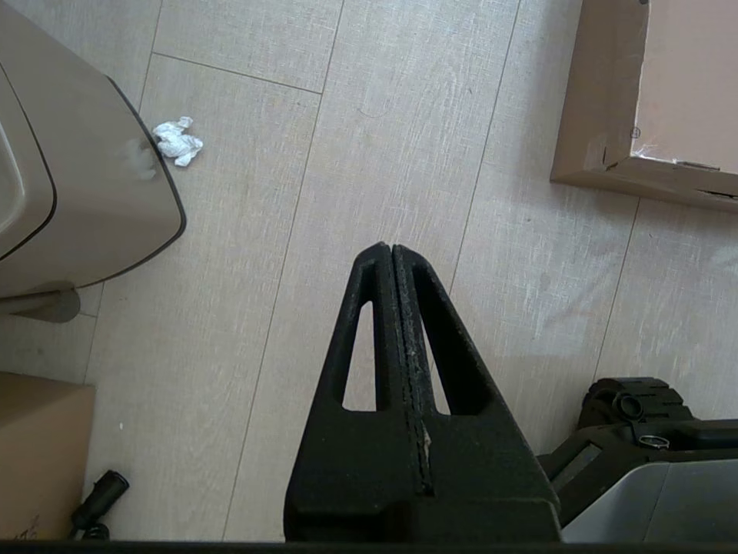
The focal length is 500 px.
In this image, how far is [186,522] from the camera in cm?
61.3

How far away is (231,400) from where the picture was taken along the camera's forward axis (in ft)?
1.99

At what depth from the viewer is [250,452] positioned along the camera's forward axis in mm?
611

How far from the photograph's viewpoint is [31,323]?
59.0 centimetres

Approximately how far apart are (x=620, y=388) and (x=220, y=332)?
470 millimetres

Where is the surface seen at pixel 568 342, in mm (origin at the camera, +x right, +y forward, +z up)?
(241, 613, -80)

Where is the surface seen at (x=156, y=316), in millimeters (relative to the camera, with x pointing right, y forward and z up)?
(-259, 595, -48)

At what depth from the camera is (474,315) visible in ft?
1.98

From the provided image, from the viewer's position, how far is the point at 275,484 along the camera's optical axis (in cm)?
61.4

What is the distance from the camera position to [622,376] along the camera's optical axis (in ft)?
2.04

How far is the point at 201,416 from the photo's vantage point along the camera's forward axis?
0.60m
